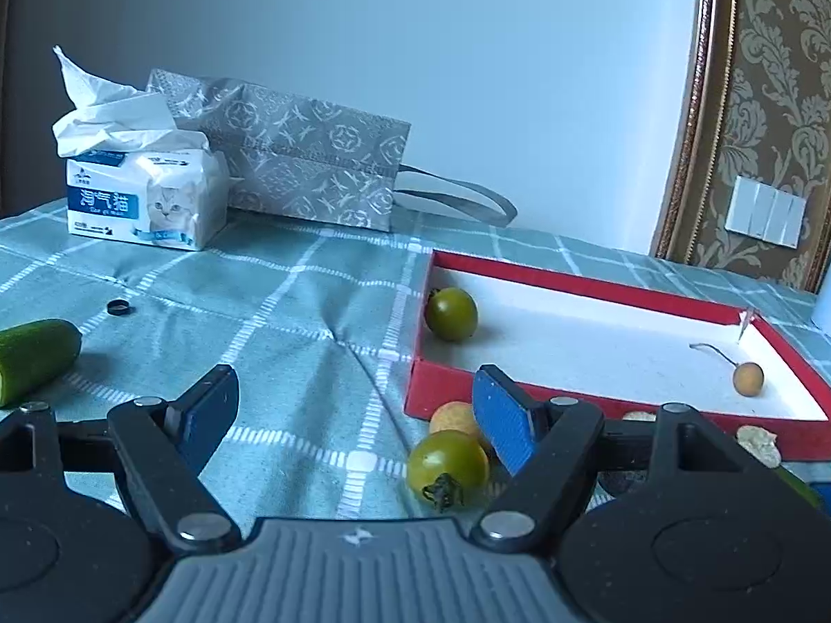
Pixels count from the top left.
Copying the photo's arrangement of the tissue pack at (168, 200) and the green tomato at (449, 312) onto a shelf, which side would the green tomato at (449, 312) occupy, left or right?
Right

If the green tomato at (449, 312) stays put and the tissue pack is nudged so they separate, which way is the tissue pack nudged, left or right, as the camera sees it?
Left

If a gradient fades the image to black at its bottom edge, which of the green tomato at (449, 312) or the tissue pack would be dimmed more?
The green tomato

